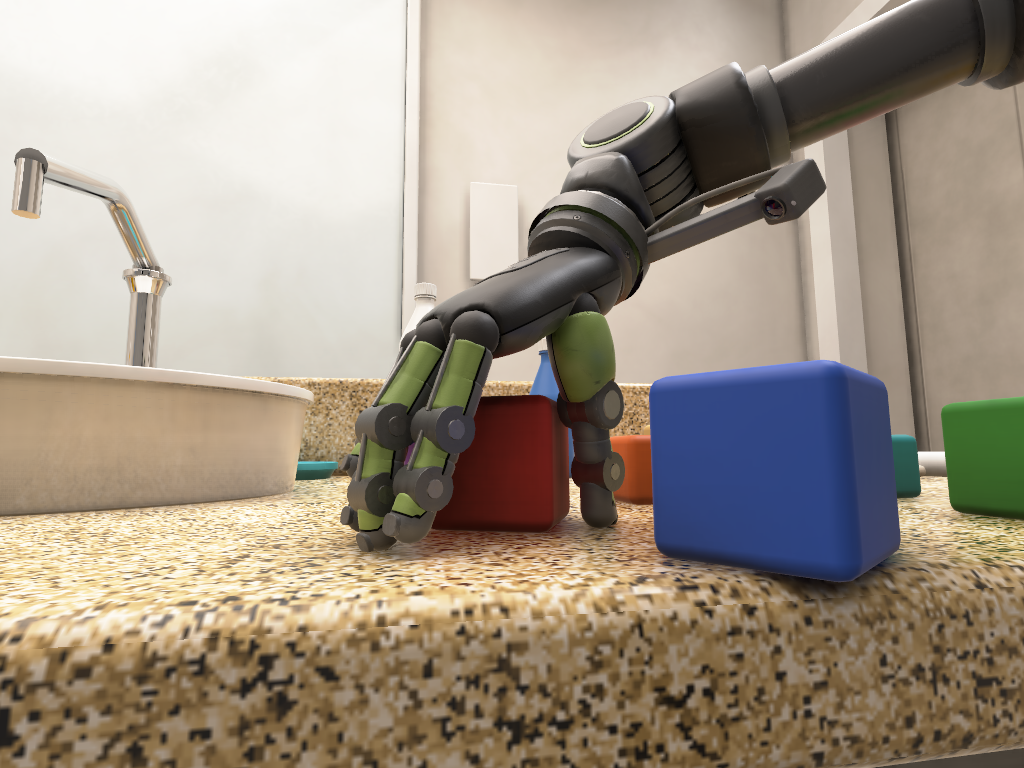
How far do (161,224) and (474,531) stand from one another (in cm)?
138.0

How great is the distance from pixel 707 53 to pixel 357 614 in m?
2.000

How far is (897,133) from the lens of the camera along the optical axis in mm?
1569

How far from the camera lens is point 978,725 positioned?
6.09 inches

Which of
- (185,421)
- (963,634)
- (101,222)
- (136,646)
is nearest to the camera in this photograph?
(136,646)

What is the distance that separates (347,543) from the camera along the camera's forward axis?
213 millimetres

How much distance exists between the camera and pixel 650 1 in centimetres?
167.7

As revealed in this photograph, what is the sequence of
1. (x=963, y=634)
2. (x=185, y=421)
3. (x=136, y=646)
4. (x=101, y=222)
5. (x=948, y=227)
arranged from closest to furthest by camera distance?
(x=136, y=646)
(x=963, y=634)
(x=185, y=421)
(x=101, y=222)
(x=948, y=227)

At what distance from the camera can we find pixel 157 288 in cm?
73.3

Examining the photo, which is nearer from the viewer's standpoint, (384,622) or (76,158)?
(384,622)

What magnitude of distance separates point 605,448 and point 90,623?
0.185m

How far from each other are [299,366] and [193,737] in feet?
4.137

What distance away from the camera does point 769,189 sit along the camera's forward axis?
24.5 centimetres

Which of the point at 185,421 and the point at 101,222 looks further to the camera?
the point at 101,222

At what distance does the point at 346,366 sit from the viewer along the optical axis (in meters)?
1.317

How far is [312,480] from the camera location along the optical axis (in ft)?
2.261

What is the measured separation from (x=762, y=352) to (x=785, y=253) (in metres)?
0.321

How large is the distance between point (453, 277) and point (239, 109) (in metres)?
0.653

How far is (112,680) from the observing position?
0.118m

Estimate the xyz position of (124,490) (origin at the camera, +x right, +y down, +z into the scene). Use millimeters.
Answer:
(-243, 67, 345)

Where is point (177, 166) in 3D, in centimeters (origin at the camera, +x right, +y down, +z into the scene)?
(-79.3, -51.6, 130.1)

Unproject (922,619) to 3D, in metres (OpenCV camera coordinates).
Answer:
(0.116, 0.067, 0.155)

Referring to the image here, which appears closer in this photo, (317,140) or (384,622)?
(384,622)
